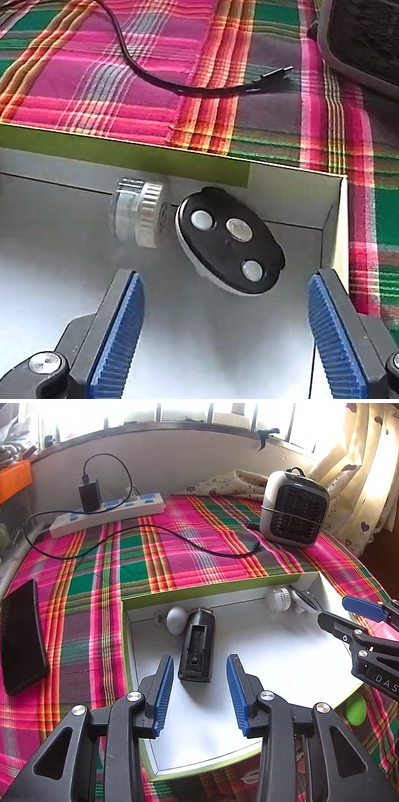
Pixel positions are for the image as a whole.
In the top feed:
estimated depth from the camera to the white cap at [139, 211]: 0.155 m
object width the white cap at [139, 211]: 0.022 m
